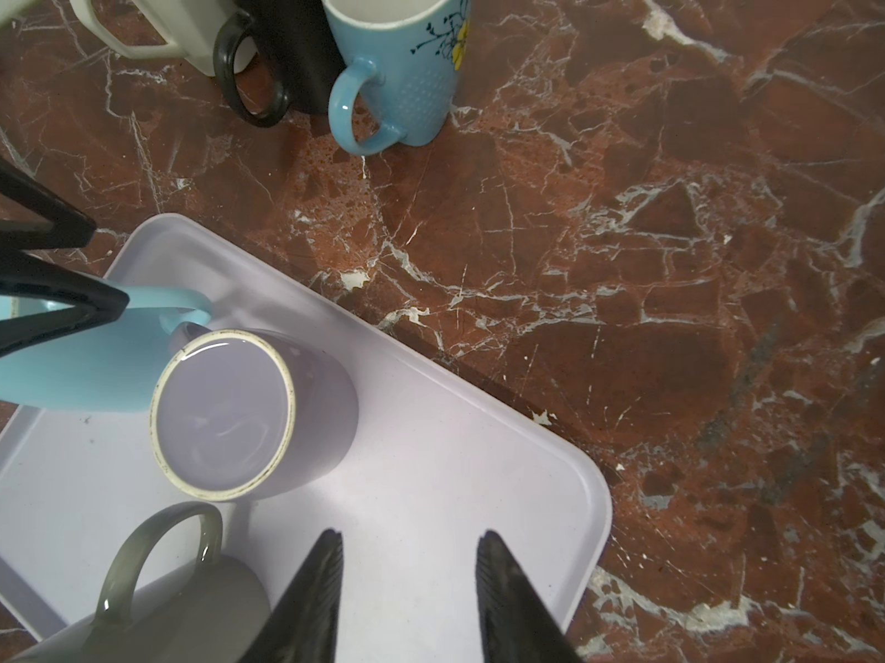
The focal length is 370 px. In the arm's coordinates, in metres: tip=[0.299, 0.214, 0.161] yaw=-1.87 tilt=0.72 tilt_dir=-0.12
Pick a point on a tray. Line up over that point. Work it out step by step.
Tray: pixel (449, 468)
Spot straight below the gripper: (437, 478)
Gap right in the image ≈ 0.009 m
Gap up in the image ≈ 0.006 m
Image right, in the arm's axes = (cos(yaw), sin(yaw)) = (cos(-1.87), sin(-1.87)) = (-0.295, -0.956)
Image up, in the arm's axes = (-sin(yaw), cos(yaw)) = (0.956, -0.295)
Move = gap right · image right + gap up · image up = 0.009 · (-0.295, -0.956) + 0.006 · (0.956, -0.295) = (0.003, -0.010) m
Target = tip + move = (0.299, 0.214) + (0.003, -0.010) = (0.302, 0.204) m
Length of the move = √(0.003² + (-0.010)²) = 0.010 m
Already lined up (within 0.02 m)? 0.010 < 0.02, so yes
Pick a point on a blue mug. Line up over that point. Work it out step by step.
Blue mug: pixel (401, 40)
Spot straight below the gripper: (437, 478)
Gap right in the image ≈ -0.007 m
Gap up in the image ≈ 0.211 m
Image right, in the arm's axes = (cos(yaw), sin(yaw)) = (cos(-1.87), sin(-1.87)) = (-0.295, -0.956)
Image up, in the arm's axes = (-sin(yaw), cos(yaw)) = (0.956, -0.295)
Move = gap right · image right + gap up · image up = -0.007 · (-0.295, -0.956) + 0.211 · (0.956, -0.295) = (0.204, -0.056) m
Target = tip + move = (0.299, 0.214) + (0.204, -0.056) = (0.503, 0.158) m
Length of the move = √(0.204² + (-0.056)²) = 0.212 m
Already lined up (within 0.02 m)? 0.212 ≥ 0.02, so no
